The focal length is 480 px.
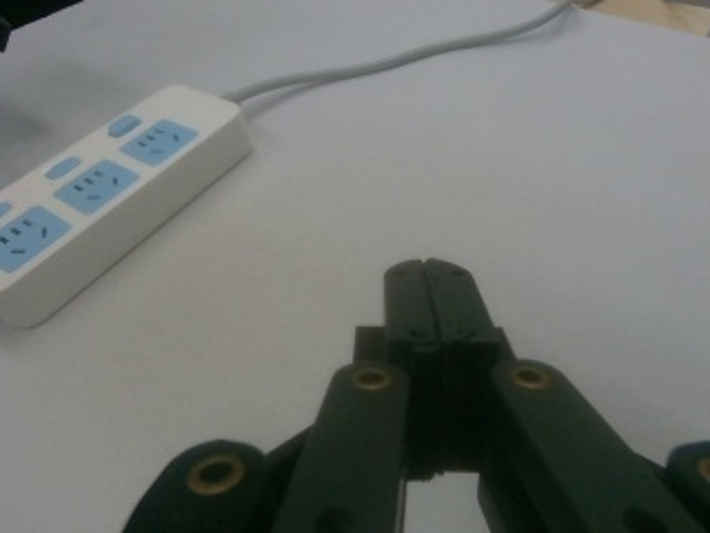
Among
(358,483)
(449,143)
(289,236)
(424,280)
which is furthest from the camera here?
(449,143)

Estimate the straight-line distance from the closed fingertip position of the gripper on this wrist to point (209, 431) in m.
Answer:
0.13

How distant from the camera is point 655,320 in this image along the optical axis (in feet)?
0.67

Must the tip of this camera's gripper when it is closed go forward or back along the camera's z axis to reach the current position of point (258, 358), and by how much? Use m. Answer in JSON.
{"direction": "forward", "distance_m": 0.104}

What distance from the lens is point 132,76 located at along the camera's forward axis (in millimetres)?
392

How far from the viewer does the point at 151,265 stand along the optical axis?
259mm

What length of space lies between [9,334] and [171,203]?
0.10 m

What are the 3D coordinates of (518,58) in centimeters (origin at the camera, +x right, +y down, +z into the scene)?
(11.9, -15.2, 34.5)

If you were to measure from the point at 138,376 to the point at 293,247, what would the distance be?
9.4 cm

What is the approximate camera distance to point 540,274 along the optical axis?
8.88 inches

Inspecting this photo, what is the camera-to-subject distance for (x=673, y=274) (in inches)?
8.52

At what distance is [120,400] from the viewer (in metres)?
0.21

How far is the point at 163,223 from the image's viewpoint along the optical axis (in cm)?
27.5

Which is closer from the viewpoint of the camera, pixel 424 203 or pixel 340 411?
pixel 340 411

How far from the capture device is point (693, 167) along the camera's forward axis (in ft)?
0.84

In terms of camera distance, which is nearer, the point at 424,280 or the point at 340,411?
the point at 340,411

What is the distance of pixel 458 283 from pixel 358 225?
157 mm

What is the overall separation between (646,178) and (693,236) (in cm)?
4.4

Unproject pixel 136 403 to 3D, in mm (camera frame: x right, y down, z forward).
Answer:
(-93, 58, 210)

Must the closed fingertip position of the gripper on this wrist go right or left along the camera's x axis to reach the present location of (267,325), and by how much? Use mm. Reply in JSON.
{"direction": "left", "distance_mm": 55}

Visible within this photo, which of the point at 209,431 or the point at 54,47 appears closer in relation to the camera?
the point at 209,431

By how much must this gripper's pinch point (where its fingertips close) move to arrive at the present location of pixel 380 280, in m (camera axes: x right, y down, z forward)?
(-0.002, 0.001, 0.123)

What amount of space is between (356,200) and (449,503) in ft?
0.53

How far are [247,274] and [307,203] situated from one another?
5.6 cm

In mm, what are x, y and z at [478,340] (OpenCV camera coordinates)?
(21, 12, 80)

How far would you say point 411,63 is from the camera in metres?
0.36

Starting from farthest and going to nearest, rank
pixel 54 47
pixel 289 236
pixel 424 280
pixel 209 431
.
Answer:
pixel 54 47
pixel 289 236
pixel 209 431
pixel 424 280
